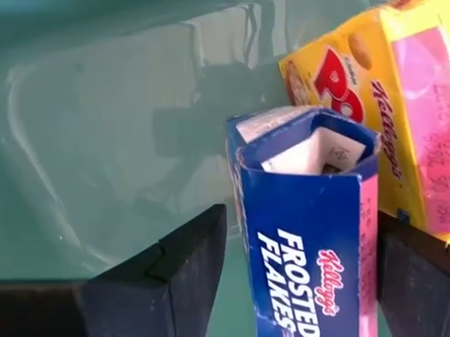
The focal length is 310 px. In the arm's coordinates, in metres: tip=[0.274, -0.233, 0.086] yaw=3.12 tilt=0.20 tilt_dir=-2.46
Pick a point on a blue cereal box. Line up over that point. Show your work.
Blue cereal box: pixel (303, 153)
Going straight down, the gripper lands at: (296, 219)
Gap right in the image: about -0.004 m
Gap up in the image: about 0.027 m
Image right, in the arm's axes = (cos(yaw), sin(yaw)) = (cos(3.12), sin(3.12)) = (-1.000, 0.022)
Image up, in the arm's axes = (-sin(yaw), cos(yaw)) = (-0.022, -1.000)
Move = gap right * image right + gap up * image up = -0.004 * (-1.000, 0.022) + 0.027 * (-0.022, -1.000) = (0.003, -0.027) m
Goal = tip + move = (0.274, -0.233) + (0.003, -0.027) = (0.277, -0.260) m
Length of the move = sqrt(0.003^2 + (-0.027)^2) = 0.027 m
Already lined up (within 0.02 m)? 0.027 >= 0.02, so no
